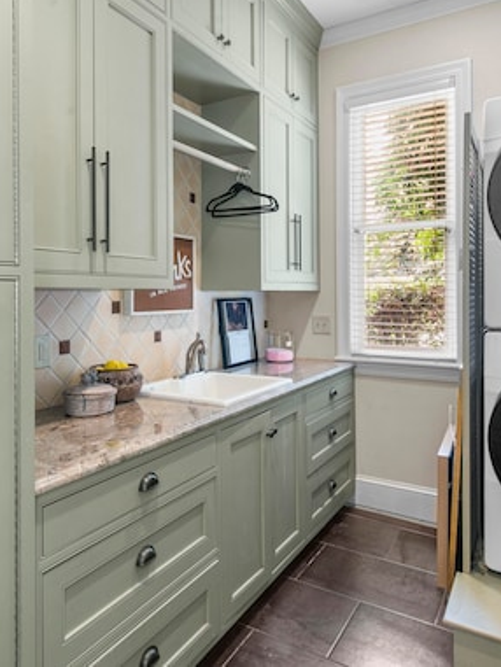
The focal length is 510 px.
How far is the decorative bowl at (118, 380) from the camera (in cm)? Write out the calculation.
Edges: (96, 379), (143, 379)
Physical size: about 18.4 cm
Size in pixels = 143 - 96 = 47 px
Depth = focal length * physical size / size in pixels = 510 * 18.4 / 47 = 199.7 cm
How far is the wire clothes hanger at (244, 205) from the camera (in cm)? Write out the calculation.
Edges: (204, 209), (279, 201)
Physical size: about 39.2 cm
Size in pixels = sqrt((279 - 204)^2 + (209 - 201)^2) = 75 px
Depth = focal length * physical size / size in pixels = 510 * 39.2 / 75 = 266.6 cm
